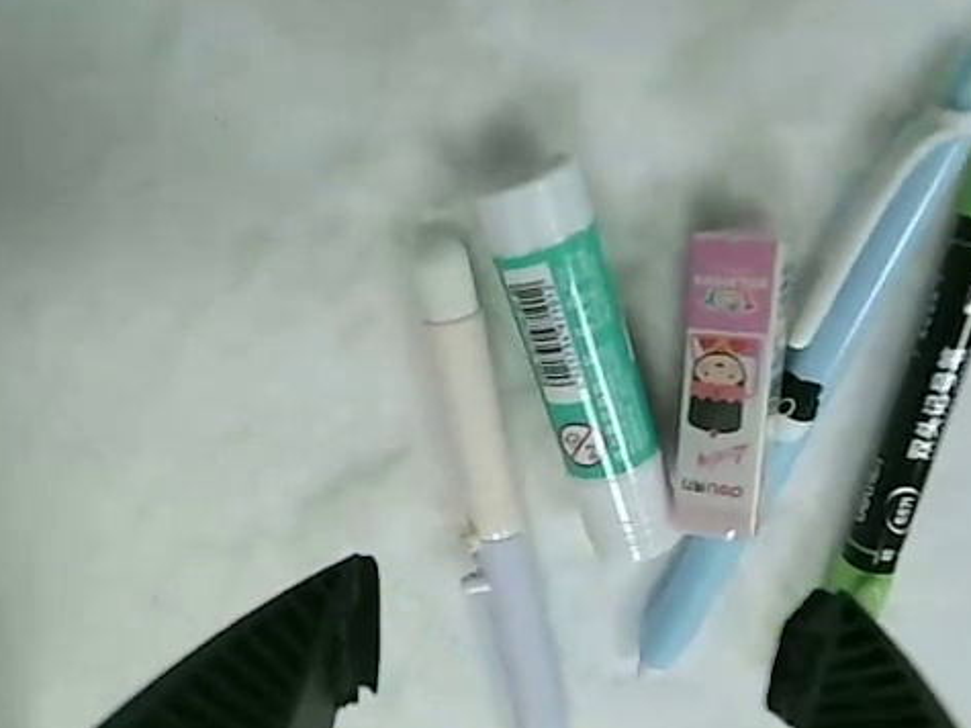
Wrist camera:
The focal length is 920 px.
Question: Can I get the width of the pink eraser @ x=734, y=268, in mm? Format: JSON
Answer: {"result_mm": 16}

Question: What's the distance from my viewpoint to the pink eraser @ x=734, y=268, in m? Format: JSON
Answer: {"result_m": 0.162}

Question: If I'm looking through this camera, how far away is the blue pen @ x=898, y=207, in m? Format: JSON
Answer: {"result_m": 0.166}

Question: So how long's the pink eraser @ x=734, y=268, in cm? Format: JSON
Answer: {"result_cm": 5.7}

